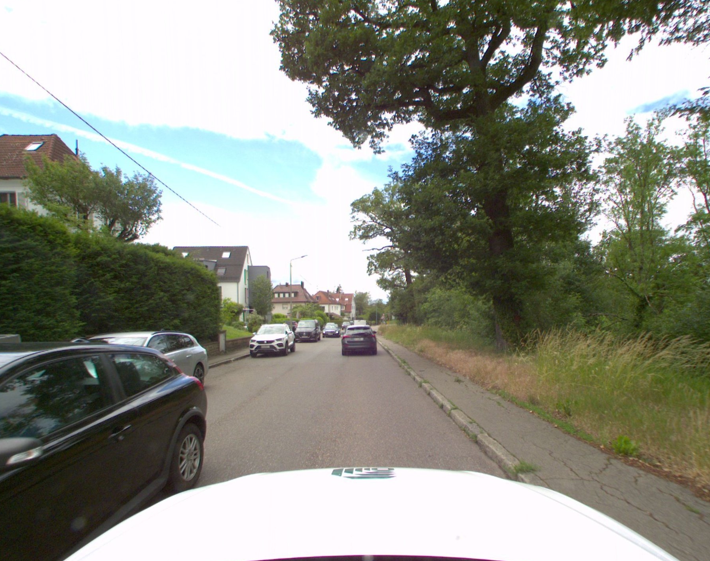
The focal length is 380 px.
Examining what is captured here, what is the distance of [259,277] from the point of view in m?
60.1

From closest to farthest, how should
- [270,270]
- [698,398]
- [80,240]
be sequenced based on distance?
[698,398], [80,240], [270,270]

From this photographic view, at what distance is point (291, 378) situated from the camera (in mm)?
11247

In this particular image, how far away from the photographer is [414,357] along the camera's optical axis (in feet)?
53.4

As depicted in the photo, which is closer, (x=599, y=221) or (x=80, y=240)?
(x=80, y=240)

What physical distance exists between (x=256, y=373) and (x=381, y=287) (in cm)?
4082

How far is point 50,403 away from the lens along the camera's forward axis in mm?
3435

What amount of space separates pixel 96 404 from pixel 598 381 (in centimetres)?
681

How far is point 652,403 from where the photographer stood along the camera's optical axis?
5.88 metres

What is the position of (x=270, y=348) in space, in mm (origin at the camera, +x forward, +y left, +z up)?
(18314, 4038, -3269)

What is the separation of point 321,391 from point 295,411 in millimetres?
2153

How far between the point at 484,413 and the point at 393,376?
553cm

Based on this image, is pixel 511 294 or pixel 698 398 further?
pixel 511 294

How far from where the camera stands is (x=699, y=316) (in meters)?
13.4

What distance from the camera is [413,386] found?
9378mm

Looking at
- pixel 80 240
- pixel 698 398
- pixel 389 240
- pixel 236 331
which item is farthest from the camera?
pixel 236 331

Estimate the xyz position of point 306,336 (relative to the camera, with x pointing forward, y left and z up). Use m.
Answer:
(31.16, 3.96, -4.60)

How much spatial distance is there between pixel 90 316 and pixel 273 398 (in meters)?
6.77

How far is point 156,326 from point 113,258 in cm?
302

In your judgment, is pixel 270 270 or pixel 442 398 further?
pixel 270 270

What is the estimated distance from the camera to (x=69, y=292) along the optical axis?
9354mm

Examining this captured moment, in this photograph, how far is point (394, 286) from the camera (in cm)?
4983

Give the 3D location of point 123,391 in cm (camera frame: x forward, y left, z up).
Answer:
(278, 171, -81)
